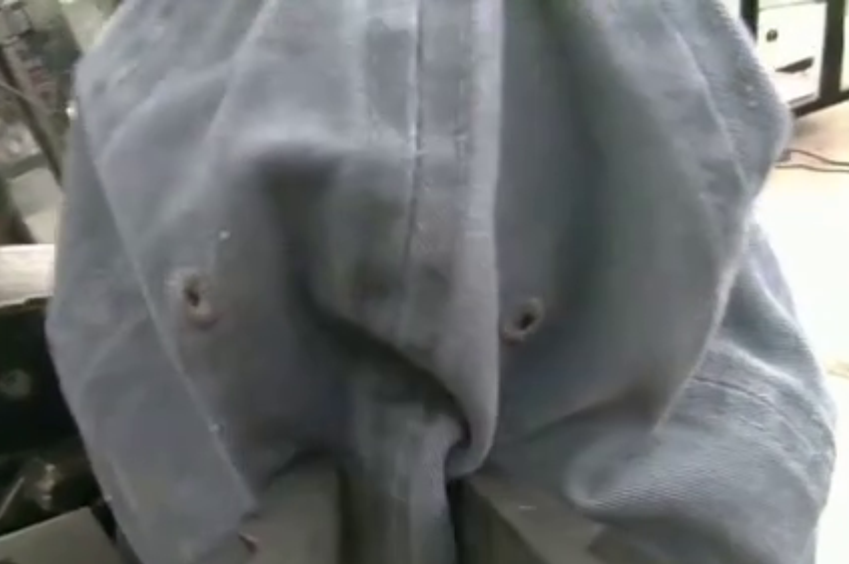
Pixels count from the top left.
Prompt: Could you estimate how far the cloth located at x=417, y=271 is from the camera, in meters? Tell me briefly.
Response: It's 0.082 m away.

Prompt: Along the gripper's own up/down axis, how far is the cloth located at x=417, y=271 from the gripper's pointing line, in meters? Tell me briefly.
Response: Just 0.037 m up.

